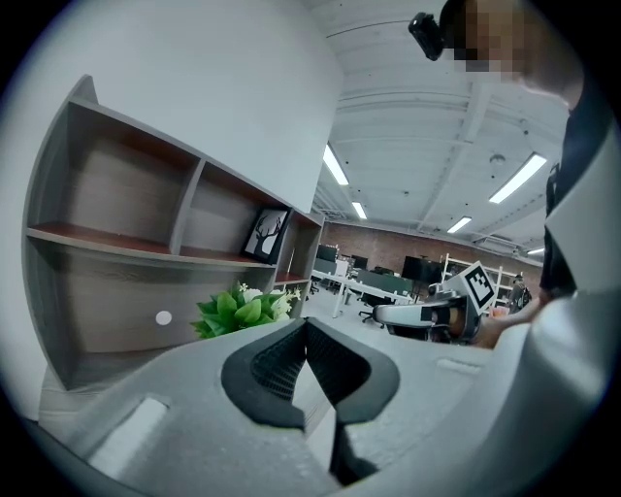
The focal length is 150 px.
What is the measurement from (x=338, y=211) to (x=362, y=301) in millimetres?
2911

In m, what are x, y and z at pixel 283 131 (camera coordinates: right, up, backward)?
(-0.111, 0.523, -0.560)

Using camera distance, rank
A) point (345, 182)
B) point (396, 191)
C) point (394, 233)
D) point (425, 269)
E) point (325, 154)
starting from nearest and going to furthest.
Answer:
point (325, 154) < point (345, 182) < point (396, 191) < point (425, 269) < point (394, 233)

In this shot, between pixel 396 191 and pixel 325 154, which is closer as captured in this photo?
pixel 325 154

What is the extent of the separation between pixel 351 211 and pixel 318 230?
4.366 m

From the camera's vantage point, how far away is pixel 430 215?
127.03 inches

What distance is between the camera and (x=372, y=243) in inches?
193.33

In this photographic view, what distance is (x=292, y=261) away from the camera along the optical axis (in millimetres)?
762

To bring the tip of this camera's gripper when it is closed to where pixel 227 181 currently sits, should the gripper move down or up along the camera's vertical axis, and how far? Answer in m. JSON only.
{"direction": "up", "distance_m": 0.231}

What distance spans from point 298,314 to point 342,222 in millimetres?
4814

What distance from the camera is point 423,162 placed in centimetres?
181.5

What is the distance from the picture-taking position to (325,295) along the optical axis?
3688 millimetres

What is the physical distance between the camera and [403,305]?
0.543 feet

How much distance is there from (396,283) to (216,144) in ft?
8.874

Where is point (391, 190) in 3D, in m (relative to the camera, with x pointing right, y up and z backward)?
(1.914, 1.292, -2.998)

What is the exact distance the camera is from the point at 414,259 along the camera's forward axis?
13.338ft

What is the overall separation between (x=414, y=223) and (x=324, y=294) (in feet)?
11.925

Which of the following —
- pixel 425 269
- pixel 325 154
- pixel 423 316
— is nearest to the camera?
pixel 423 316

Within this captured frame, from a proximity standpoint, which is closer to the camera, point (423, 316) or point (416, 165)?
point (423, 316)

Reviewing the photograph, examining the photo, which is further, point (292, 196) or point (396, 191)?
point (396, 191)

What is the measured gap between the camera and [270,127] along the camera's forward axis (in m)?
0.497

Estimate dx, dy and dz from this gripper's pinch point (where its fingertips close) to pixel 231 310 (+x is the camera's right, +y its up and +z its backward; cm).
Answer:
(-13.0, -4.7, -9.7)

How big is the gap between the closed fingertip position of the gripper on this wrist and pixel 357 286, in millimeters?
2486

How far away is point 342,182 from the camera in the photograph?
251.3 centimetres

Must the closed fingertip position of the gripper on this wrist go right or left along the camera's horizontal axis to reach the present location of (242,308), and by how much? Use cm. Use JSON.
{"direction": "left", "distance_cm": 11.3}

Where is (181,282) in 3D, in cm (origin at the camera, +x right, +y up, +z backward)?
(-37.2, -10.7, -34.7)

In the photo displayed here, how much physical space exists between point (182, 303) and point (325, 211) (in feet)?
15.851
